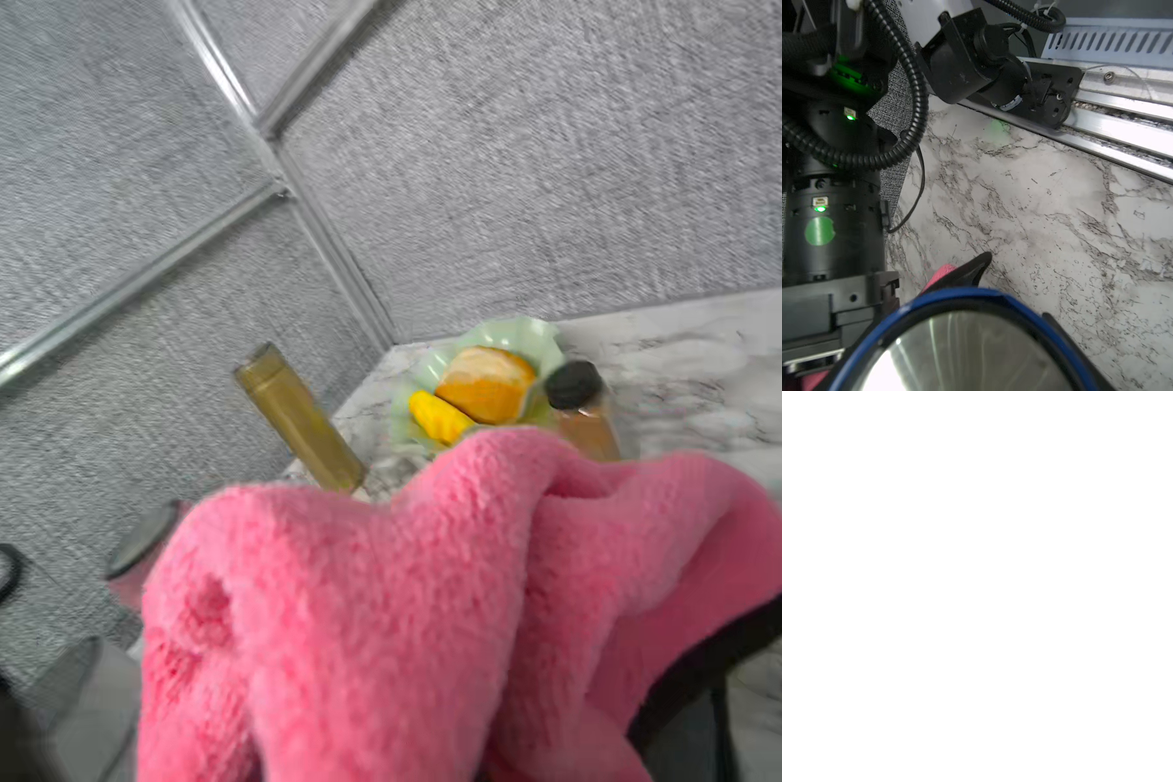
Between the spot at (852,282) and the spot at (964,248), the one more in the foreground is the spot at (852,282).
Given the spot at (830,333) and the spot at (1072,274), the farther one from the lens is the spot at (1072,274).
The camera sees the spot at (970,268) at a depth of seventeen centimetres.
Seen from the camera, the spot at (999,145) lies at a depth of thirty-six centimetres.
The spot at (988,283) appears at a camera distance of thirty-five centimetres.
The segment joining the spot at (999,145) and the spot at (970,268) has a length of twenty-three centimetres.
